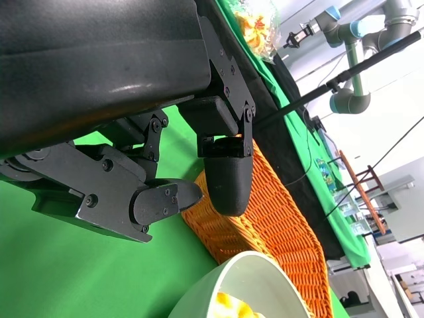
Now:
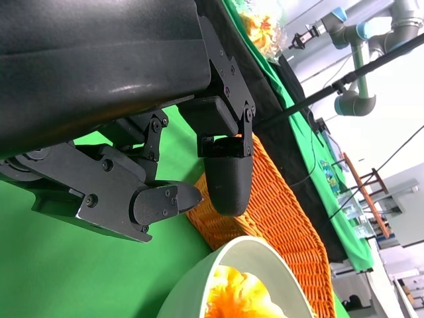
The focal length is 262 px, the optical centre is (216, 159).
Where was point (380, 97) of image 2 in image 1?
[375, 95]
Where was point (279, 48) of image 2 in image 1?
[274, 47]
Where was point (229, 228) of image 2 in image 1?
[225, 230]
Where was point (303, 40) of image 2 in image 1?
[298, 39]
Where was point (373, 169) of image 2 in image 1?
[369, 167]
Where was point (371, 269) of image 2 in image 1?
[369, 266]
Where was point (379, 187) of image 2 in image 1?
[375, 184]
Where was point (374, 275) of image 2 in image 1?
[371, 272]
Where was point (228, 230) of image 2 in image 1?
[224, 232]
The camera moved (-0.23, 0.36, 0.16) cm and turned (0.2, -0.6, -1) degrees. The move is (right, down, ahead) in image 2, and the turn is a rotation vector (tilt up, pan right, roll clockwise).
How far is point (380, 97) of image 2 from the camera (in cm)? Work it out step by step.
In image 1: (375, 95)
Lens distortion: small
With the camera's turn undone = (375, 95) rotated by (-0.2, 0.6, 1) degrees = (380, 98)
Shift in y = 98 - 97 = 1 px, too small to triangulate
Estimated depth ≈ 178.3 cm
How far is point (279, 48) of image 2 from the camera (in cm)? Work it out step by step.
In image 1: (274, 47)
Lens distortion: small
With the camera's turn undone = (274, 47) rotated by (-0.2, 0.6, 1) degrees = (279, 49)
Shift in y = 49 - 48 = 1 px, too small to triangulate
Estimated depth ≈ 88.8 cm
